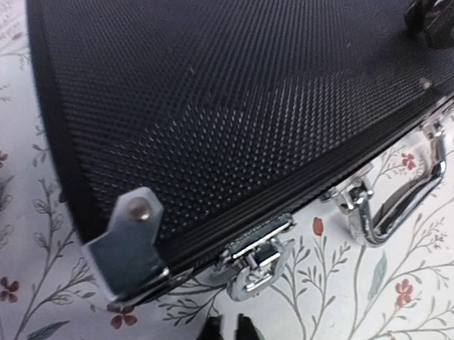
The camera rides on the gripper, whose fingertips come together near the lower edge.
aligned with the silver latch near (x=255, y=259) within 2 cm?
no

